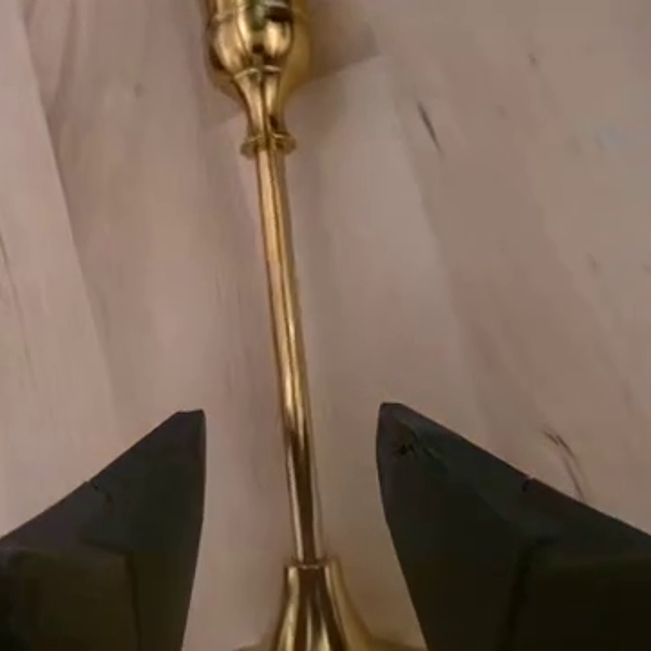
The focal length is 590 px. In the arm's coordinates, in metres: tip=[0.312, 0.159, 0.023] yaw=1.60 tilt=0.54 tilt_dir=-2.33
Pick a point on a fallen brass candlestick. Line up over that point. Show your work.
Fallen brass candlestick: at (283, 364)
Going straight down, the gripper lands at: (343, 406)
Error right in the picture: about -0.010 m
Error up in the picture: about 0.010 m
Picture right, in the arm's axes = (cos(yaw), sin(yaw)) = (cos(1.60), sin(1.60)) = (-0.029, 1.000)
Picture up, in the arm's axes = (-sin(yaw), cos(yaw)) = (-1.000, -0.029)
Move = error right * picture right + error up * picture up = -0.010 * (-0.029, 1.000) + 0.010 * (-1.000, -0.029) = (-0.010, -0.010) m
Target = tip + move = (0.312, 0.159) + (-0.010, -0.010) = (0.302, 0.149) m
Length of the move = sqrt((-0.010)^2 + (-0.010)^2) = 0.014 m
Lined up before the move (within 0.02 m)? 0.014 < 0.02, so yes
